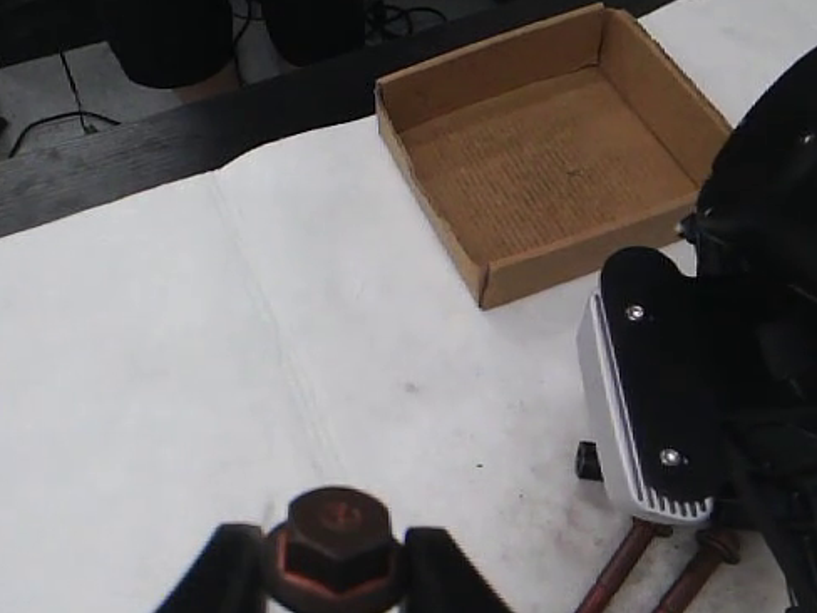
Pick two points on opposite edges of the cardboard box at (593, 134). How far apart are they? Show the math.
True size ~ 16.8 cm
Edges: (418, 200), (702, 94)
Apparent size = sqrt((702 - 418)**2 + (200 - 94)**2) = 303 px
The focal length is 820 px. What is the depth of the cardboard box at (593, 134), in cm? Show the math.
Distance = focal length * true size / apparent size = 820 * 16.8 / 303 = 45.5 cm
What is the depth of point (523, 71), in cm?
52.0
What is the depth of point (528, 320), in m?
0.44
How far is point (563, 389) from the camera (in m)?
0.42
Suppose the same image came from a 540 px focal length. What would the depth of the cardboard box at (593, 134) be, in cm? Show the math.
Distance = focal length * true size / apparent size = 540 * 16.8 / 303 = 29.9 cm
